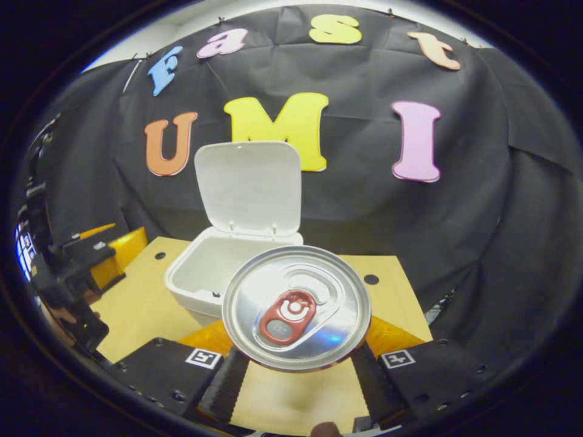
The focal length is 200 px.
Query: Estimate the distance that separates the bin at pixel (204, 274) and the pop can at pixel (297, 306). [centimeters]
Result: 31.8 centimeters
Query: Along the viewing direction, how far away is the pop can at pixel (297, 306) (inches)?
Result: 3.4 inches
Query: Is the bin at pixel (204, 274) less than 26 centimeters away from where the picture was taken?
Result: No
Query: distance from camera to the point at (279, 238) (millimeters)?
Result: 365 millimeters
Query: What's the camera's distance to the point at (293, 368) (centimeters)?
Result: 6.4 centimeters
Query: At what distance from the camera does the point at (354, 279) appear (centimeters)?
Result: 9.3 centimeters
